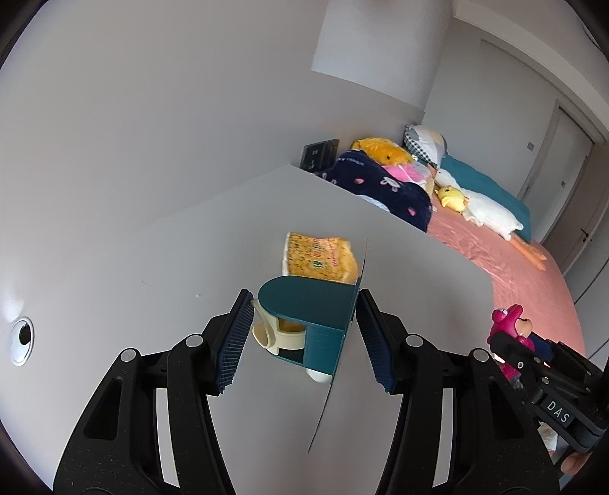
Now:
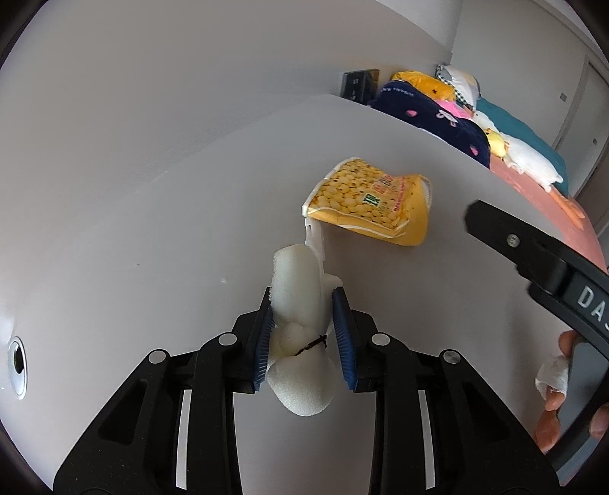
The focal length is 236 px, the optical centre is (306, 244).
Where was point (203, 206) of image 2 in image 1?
[185, 250]
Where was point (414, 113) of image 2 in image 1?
[361, 181]
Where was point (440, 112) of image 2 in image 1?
[384, 179]
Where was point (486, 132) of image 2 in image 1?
[446, 189]
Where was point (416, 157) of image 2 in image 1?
[345, 222]
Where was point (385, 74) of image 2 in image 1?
[347, 142]
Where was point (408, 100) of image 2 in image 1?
[358, 169]
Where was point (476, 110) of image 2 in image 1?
[439, 168]
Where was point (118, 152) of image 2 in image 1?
[129, 201]
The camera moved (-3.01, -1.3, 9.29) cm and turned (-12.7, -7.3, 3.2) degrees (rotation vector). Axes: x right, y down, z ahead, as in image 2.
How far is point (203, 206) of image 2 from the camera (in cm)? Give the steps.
Match in image 1: (185, 250)
Lens distortion: too large to triangulate
Depth by eye ≈ 17.5 cm
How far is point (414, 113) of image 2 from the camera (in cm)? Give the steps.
Match in image 1: (361, 181)
Lens distortion: too large to triangulate
Depth by eye ≈ 37.9 cm
